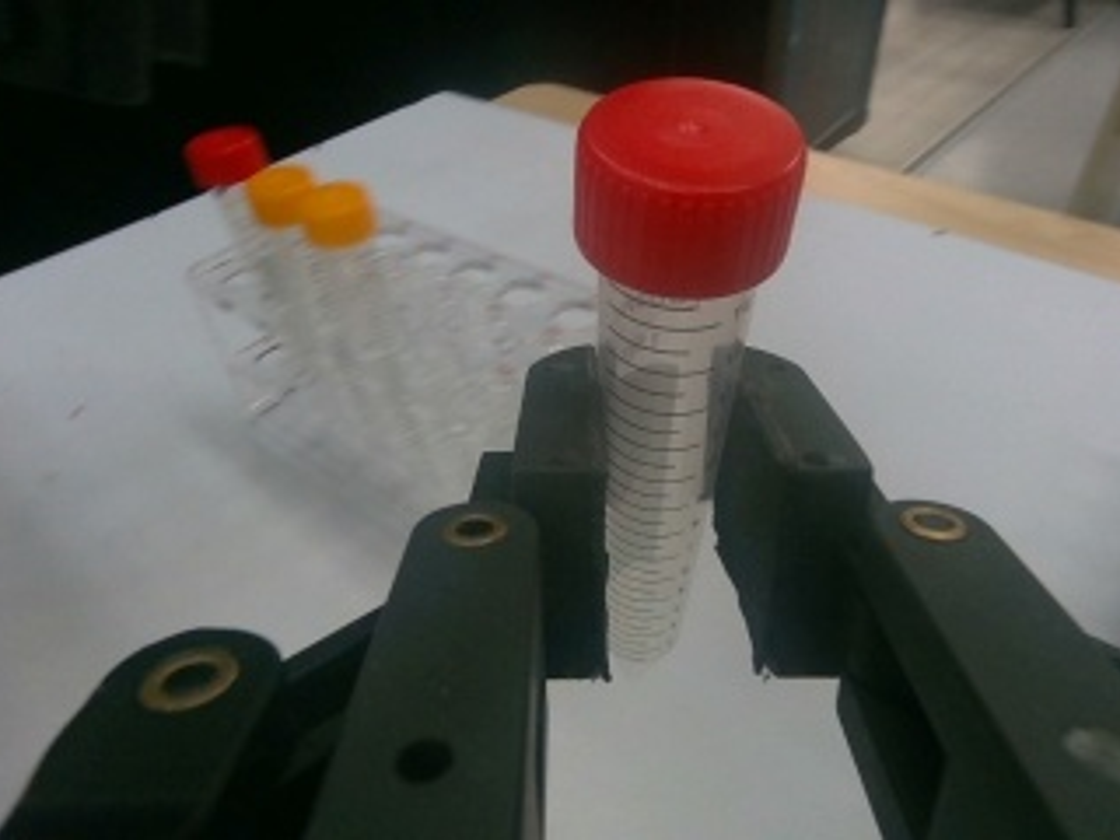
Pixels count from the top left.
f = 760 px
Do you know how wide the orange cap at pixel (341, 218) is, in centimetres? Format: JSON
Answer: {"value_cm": 1.9}
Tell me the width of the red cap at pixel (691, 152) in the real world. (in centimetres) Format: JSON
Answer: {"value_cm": 1.9}
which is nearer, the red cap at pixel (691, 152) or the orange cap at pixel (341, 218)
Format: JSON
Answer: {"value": "red cap"}
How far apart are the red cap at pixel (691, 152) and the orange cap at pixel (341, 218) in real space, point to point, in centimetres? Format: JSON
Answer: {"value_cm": 17.2}
